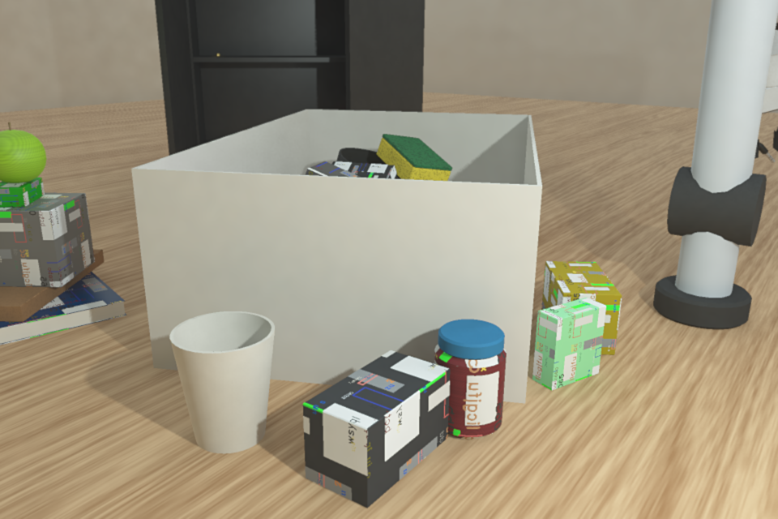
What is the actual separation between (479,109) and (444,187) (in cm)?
295.0

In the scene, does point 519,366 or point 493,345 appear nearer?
point 493,345

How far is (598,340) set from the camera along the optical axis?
723 millimetres

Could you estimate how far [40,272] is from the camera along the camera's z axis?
858mm

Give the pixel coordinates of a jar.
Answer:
(473, 375)

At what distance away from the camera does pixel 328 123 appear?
4.054ft

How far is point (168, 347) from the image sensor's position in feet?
2.409

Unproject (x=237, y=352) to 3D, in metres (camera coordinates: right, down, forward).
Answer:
(-0.123, 0.076, 0.555)

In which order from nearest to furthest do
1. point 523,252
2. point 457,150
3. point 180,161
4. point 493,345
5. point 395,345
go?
point 493,345 → point 523,252 → point 395,345 → point 180,161 → point 457,150

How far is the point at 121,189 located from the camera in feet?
5.273

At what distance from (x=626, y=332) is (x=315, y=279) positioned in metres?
0.410

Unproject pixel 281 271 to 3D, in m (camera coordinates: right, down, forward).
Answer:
(-0.108, 0.012, 0.682)

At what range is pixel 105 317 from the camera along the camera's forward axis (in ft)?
2.855

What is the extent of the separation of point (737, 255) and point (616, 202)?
673 mm

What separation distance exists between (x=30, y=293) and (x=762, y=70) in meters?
0.903

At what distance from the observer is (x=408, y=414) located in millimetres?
551

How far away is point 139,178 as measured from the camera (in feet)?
2.227

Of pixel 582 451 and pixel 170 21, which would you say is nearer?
pixel 582 451
